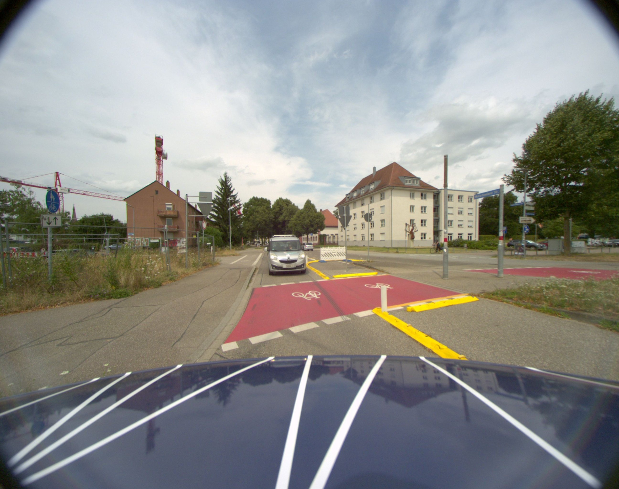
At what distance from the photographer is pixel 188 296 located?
21.5 ft

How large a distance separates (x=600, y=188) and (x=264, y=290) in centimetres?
2347

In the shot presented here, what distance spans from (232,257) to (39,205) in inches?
2011

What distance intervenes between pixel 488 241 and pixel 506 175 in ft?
78.3

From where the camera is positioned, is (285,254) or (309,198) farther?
(309,198)

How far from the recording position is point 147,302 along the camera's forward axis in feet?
19.3

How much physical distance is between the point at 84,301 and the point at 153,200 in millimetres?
42608

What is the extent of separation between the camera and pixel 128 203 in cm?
3866

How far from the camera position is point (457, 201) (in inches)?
1825

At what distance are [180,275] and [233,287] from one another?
3.08m

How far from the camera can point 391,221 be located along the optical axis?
4154 centimetres

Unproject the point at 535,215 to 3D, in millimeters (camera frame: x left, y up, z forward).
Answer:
(-19226, 2671, 18617)

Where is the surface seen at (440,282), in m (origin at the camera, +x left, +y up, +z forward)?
(-4.59, -1.27, 7.69)

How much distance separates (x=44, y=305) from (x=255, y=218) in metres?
62.6

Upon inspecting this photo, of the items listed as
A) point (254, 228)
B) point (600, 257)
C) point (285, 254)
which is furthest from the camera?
point (254, 228)

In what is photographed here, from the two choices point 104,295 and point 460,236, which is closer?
point 104,295

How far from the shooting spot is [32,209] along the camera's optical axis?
41.4 metres

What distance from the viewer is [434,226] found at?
44591 mm

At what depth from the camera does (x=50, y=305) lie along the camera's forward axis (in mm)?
5090

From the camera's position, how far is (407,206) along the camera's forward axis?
42.6m

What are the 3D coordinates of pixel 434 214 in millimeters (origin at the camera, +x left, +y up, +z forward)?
(-25191, 6625, 44433)

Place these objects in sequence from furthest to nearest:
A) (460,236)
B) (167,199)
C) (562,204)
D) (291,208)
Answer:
(291,208) > (460,236) > (167,199) > (562,204)

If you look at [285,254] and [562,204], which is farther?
[562,204]
